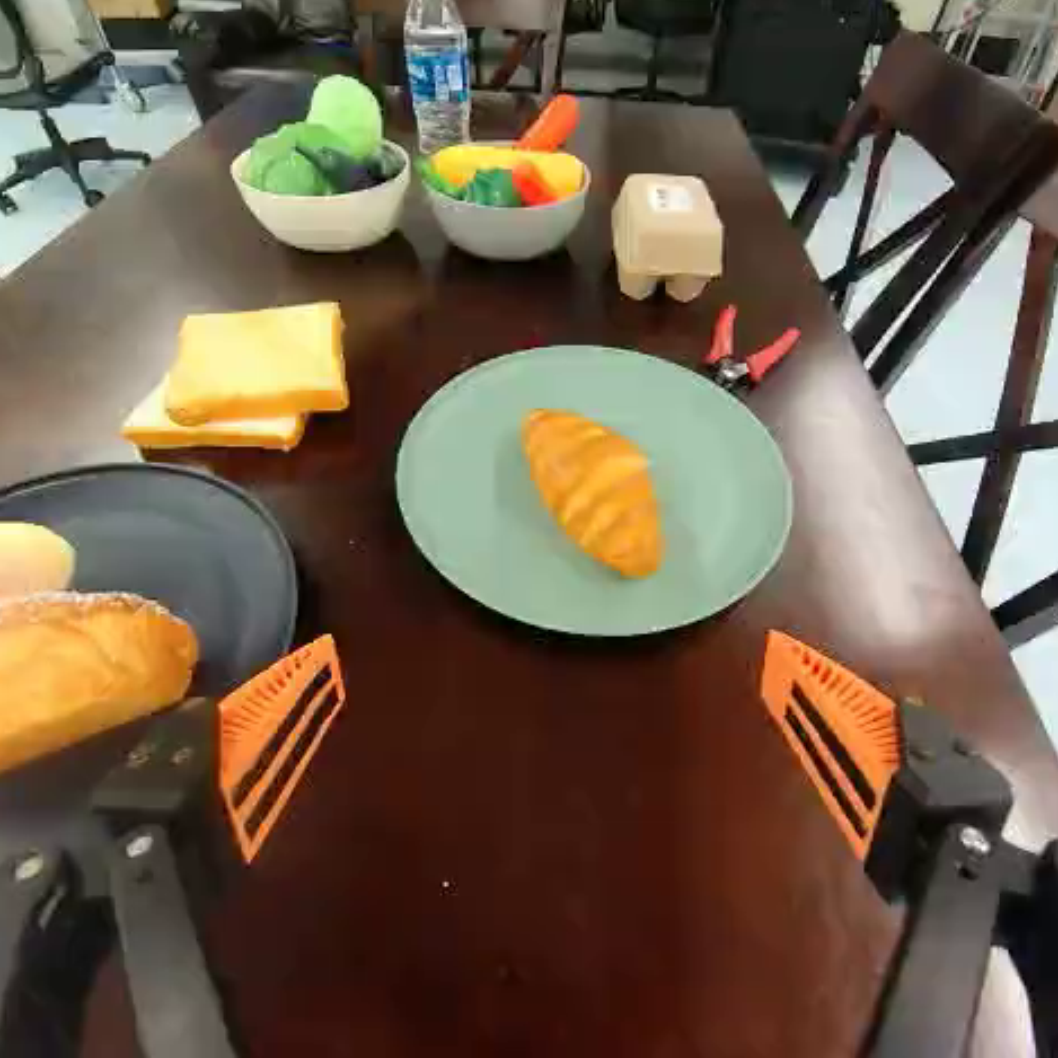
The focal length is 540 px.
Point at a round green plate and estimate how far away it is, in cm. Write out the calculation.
Pixel: (477, 517)
Edge pixels: (398, 490), (790, 490)
Apparent span = 790 - 398 = 392 px
Actual span ≈ 25.5 cm
Depth = focal length × actual span / apparent span = 540 × 25.5 / 392 = 35.1 cm
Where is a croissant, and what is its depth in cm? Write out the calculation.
Pixel: (592, 477)
Edge pixels: (560, 523), (637, 446)
Apparent span = √((637 - 560)² + (523 - 446)²) = 109 px
Actual span ≈ 6.5 cm
Depth = focal length × actual span / apparent span = 540 × 6.5 / 109 = 32.2 cm
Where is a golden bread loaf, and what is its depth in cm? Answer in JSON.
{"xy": [30, 675], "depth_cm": 21.4}
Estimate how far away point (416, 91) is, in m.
0.518
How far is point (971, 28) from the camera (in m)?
2.931
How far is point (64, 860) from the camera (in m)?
0.106
